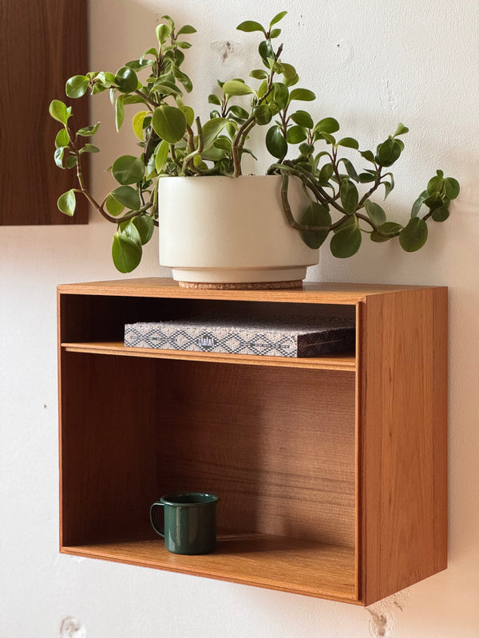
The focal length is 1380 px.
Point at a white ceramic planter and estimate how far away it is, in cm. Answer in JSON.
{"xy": [230, 230], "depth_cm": 183.1}
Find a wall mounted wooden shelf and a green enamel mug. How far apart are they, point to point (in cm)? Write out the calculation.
Wall mounted wooden shelf: at (259, 438), depth ~ 209.7 cm
Green enamel mug: at (186, 521), depth ~ 195.1 cm
Gap in the image plane ~ 15.0 cm
Depth gap = 209.7 - 195.1 = 14.6 cm
Straight-line distance = sqrt(gap in the image plane**2 + depth gap**2) = sqrt(15.0**2 + 14.6**2) = 20.9 cm
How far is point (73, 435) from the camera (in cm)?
201.0
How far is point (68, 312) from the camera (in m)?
1.988
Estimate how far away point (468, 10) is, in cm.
190.1
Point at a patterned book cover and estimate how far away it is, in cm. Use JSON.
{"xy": [246, 336], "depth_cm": 181.6}
